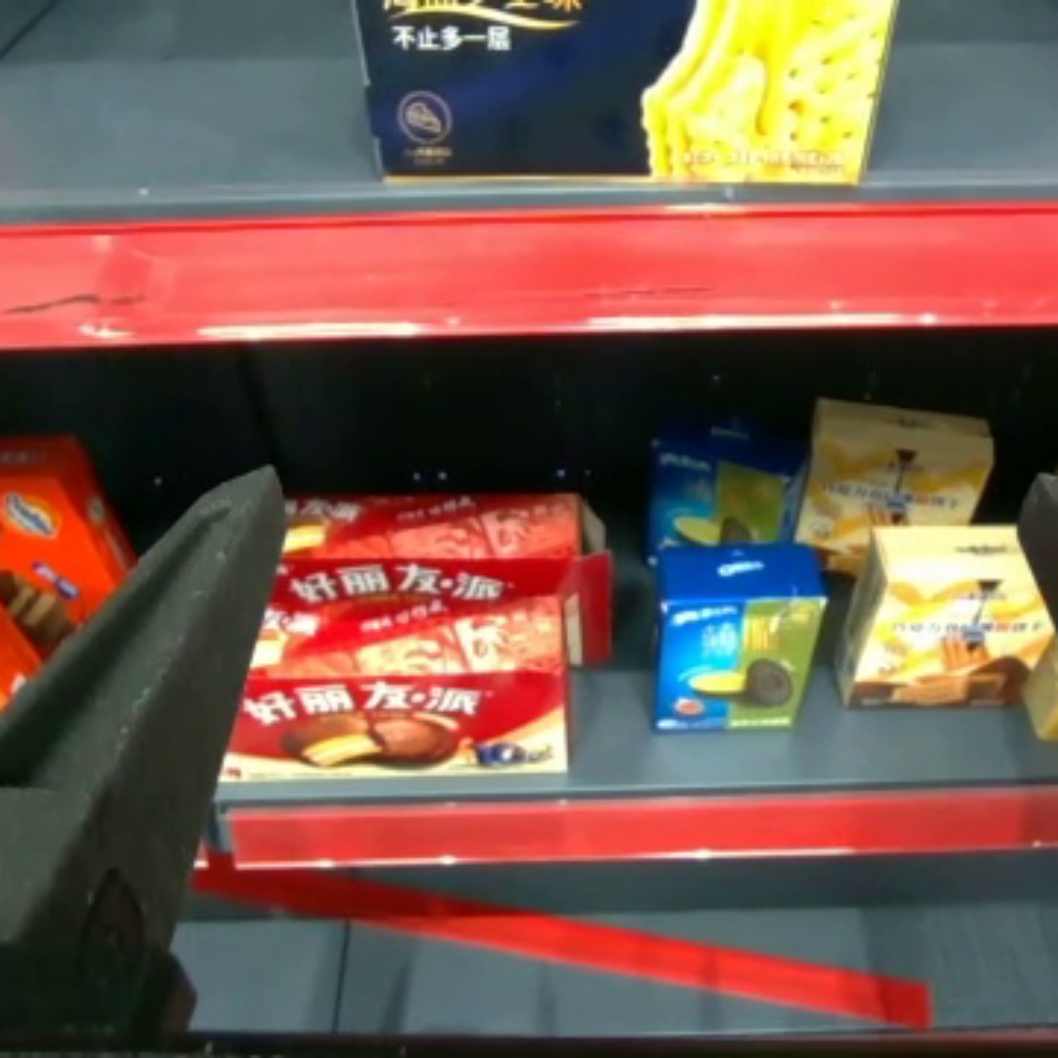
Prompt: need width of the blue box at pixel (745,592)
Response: 9.5 cm

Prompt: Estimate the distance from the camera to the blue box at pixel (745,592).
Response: 57.0 cm

